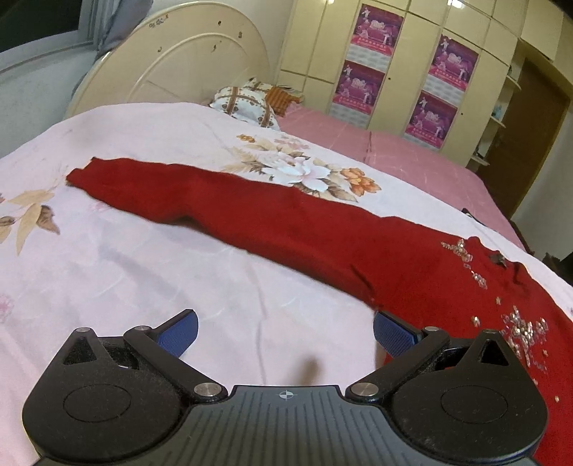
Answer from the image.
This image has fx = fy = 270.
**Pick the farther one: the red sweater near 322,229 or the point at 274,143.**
point at 274,143

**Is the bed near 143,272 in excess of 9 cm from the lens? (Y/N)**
Y

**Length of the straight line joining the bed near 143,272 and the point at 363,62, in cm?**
253.7

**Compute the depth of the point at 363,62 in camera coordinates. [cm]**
190.7

